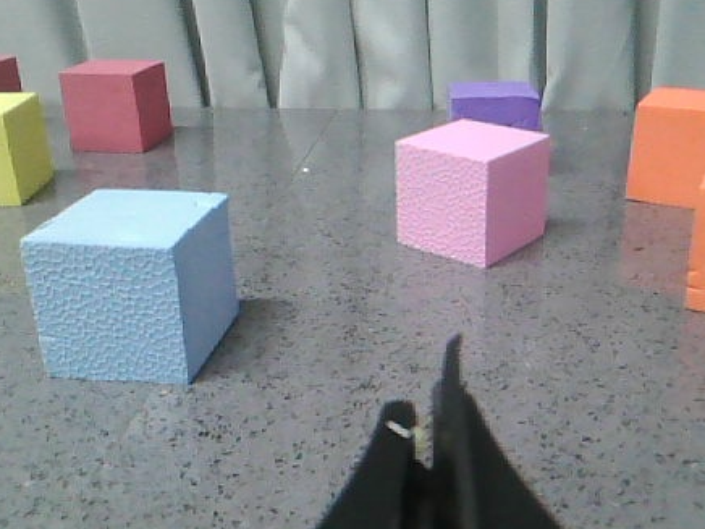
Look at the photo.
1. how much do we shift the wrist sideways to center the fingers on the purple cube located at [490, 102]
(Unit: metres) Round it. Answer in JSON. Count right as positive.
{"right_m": 0.04}
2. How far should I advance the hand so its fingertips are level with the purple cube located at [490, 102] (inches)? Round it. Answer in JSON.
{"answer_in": 17}
